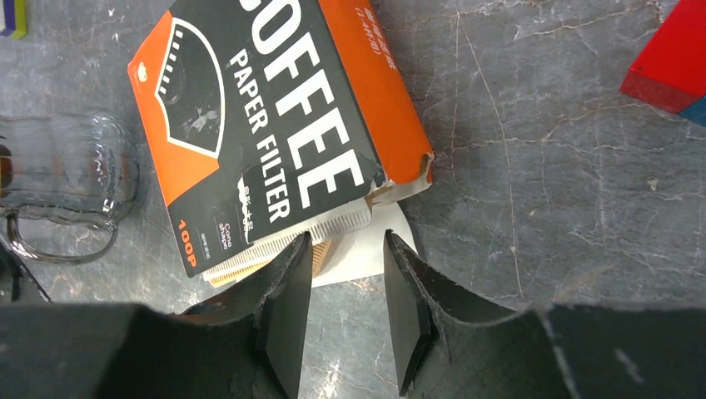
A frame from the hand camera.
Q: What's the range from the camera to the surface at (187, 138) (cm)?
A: approximately 17.9cm
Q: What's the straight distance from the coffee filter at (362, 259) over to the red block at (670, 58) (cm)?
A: approximately 14.2cm
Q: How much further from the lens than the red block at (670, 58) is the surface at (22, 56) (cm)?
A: approximately 35.8cm
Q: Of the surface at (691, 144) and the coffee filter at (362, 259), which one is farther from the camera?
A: the coffee filter at (362, 259)
